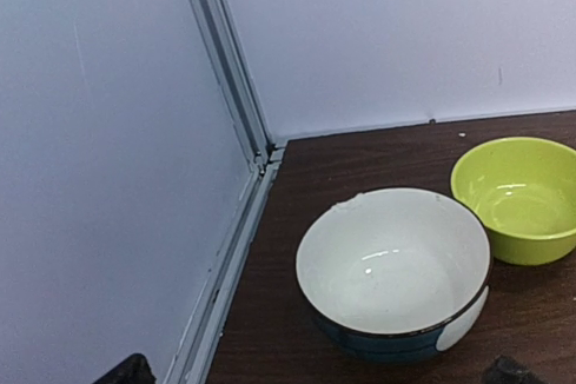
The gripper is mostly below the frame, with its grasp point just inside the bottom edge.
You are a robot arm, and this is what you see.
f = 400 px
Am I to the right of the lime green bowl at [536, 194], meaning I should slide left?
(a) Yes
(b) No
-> b
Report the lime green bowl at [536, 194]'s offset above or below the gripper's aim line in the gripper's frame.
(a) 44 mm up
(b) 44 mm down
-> b
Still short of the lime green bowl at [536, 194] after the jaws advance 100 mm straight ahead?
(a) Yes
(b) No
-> a
